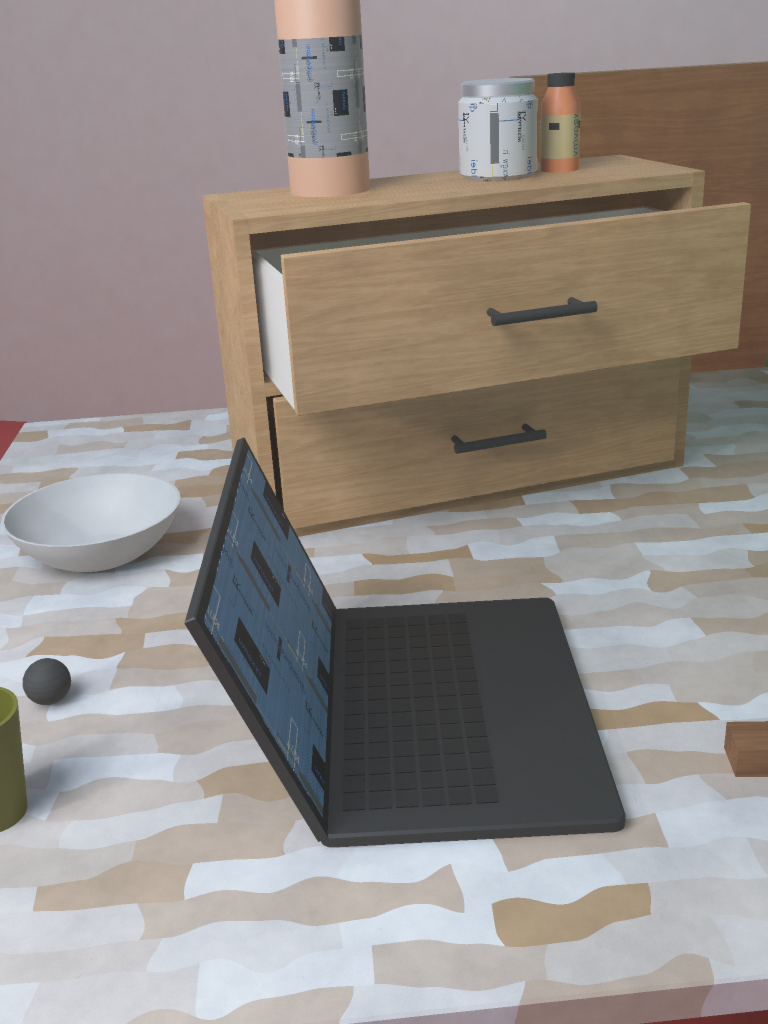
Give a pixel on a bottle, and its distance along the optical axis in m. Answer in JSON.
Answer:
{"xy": [560, 125], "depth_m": 1.194}

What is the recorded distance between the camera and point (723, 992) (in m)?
0.627

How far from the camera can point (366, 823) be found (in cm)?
74.3

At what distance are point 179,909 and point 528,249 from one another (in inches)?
25.84

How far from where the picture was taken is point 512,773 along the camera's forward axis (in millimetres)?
783

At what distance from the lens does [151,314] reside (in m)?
4.018

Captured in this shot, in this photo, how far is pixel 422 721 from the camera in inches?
33.25

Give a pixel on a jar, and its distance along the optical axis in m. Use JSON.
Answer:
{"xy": [498, 129], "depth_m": 1.148}

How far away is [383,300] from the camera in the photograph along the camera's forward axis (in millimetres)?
987

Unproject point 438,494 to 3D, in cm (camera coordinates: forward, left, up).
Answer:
(120.8, -6.2, 2.0)

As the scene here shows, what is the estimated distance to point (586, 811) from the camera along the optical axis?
74.2 centimetres

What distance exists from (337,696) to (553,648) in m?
0.196

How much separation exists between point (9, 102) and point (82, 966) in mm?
3783

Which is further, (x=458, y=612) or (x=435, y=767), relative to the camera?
(x=458, y=612)

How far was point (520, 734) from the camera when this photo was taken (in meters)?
0.825

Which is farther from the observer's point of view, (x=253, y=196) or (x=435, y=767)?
(x=253, y=196)

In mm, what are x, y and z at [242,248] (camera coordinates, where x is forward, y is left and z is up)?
(1045, 139, 258)

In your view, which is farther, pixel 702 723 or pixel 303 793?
pixel 702 723

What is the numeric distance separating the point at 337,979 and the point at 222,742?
0.257m
